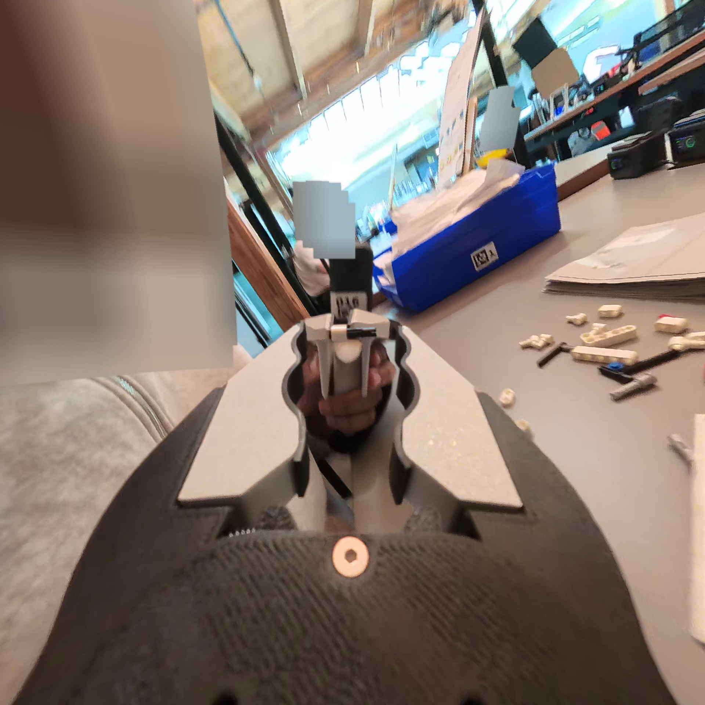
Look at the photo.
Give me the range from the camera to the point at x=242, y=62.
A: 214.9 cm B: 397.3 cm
B
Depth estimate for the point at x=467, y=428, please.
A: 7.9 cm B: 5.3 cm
A
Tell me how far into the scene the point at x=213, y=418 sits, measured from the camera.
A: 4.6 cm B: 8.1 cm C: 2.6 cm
B
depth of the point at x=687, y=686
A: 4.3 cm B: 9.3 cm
B
